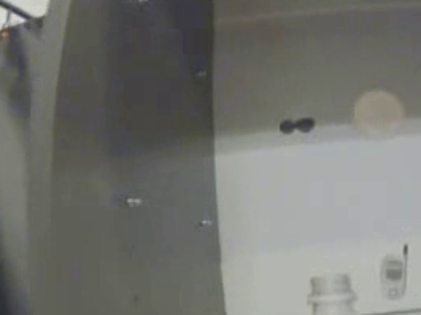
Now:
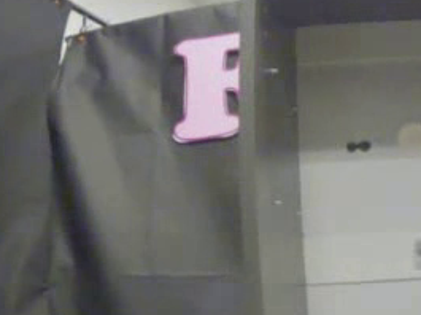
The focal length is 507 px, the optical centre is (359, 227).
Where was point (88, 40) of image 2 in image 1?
[10, 36]
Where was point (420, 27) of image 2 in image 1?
out of view
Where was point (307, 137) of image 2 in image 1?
[225, 116]
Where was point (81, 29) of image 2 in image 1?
[4, 25]
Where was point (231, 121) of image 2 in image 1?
hidden
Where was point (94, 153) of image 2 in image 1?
[5, 161]
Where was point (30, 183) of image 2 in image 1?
out of view
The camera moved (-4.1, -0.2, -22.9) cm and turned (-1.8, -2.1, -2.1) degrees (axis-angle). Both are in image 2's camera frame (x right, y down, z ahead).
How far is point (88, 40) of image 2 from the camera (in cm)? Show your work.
In image 1: (10, 36)
Lens distortion: too large to triangulate
Depth by eye: about 117.4 cm
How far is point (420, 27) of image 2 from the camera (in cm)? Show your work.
In image 1: out of view, so can't triangulate
Depth by eye: about 75.0 cm
